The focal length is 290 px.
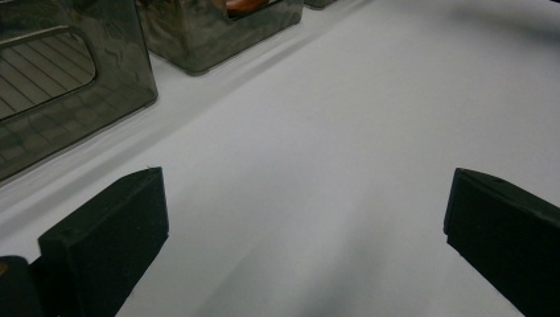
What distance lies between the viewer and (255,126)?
19.4 centimetres

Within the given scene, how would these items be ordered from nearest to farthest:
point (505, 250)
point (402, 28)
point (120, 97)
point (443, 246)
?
point (505, 250) → point (443, 246) → point (120, 97) → point (402, 28)

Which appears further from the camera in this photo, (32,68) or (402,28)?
(402,28)

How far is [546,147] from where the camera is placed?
8.20 inches

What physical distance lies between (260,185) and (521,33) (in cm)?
37.9

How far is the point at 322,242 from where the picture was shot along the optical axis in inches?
5.68

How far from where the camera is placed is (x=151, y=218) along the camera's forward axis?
77 millimetres

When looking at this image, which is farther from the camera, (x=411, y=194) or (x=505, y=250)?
(x=411, y=194)

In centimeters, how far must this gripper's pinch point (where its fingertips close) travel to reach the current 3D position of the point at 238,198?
5.6

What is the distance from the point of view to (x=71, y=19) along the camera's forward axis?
13.3cm

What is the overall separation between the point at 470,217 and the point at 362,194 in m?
0.09

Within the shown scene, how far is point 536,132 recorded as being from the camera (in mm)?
219

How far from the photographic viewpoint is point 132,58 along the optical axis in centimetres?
16.8

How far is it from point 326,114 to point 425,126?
0.243 feet

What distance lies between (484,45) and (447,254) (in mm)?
271

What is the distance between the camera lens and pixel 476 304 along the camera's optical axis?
0.431 feet

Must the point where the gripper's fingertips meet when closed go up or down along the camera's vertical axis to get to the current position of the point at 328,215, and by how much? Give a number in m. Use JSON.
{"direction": "down", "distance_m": 0.023}

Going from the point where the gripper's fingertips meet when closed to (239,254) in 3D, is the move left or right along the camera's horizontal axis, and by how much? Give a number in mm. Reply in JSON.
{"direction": "left", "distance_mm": 29}

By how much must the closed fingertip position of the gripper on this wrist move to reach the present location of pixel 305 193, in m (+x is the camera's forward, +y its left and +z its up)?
(0.049, -0.005, -0.012)

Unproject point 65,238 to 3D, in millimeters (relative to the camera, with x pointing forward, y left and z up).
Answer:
(54, 41, -15)

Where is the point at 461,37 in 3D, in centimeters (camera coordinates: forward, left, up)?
(31.5, -20.1, 13.4)

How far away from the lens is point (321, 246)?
0.469 feet

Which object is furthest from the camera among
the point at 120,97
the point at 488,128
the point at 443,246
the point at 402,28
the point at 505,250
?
the point at 402,28

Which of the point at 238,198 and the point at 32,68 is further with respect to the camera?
the point at 32,68

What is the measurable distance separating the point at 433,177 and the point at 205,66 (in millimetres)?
180

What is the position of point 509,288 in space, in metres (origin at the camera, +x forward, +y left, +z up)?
(0.070, -0.056, -0.032)

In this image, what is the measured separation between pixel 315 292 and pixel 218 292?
0.04 meters
